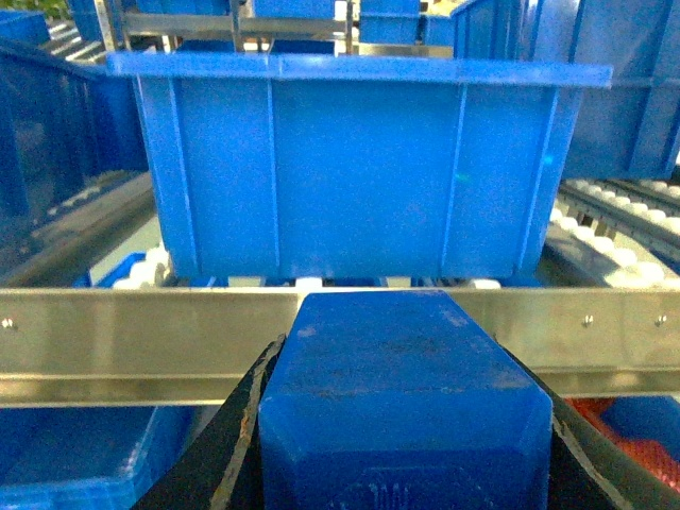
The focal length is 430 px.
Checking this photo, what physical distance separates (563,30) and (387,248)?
1.943 ft

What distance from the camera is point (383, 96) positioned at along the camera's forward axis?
301mm

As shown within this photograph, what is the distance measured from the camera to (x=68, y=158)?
602mm

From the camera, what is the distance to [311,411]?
64 millimetres

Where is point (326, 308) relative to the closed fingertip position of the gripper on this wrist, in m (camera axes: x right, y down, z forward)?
(-0.014, -0.012, 0.003)

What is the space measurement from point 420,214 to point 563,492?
0.29 metres

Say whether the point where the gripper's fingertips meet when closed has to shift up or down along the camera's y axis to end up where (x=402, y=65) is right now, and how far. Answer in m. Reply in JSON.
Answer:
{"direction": "up", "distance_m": 0.158}

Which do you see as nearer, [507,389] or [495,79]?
[507,389]

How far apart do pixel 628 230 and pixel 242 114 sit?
58.2 centimetres

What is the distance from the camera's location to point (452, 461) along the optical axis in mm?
62

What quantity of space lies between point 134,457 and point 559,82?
733 mm

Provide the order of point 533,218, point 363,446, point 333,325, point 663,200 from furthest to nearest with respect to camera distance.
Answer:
point 663,200, point 533,218, point 333,325, point 363,446

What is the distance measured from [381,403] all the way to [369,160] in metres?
0.28

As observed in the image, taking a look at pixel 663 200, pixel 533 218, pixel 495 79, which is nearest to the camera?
pixel 495 79

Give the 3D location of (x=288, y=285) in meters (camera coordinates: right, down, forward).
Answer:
(-0.052, 0.016, 0.365)

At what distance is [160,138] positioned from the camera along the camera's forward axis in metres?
0.31

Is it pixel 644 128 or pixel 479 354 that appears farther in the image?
pixel 644 128

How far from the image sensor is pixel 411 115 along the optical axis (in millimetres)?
309

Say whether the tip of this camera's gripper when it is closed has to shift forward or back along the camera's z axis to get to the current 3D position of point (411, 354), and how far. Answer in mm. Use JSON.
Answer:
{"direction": "back", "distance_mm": 21}

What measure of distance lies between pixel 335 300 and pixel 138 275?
31.2 cm

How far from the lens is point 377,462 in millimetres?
61

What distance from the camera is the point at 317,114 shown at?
305 millimetres

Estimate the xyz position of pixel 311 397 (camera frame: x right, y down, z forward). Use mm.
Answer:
(-6, 20, 66)

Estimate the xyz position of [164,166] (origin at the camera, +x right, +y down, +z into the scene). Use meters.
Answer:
(-0.137, -0.074, 0.316)

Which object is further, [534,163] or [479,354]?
[534,163]

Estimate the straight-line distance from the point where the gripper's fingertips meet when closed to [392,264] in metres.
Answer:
0.26

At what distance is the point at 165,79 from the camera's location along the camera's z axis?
0.29 metres
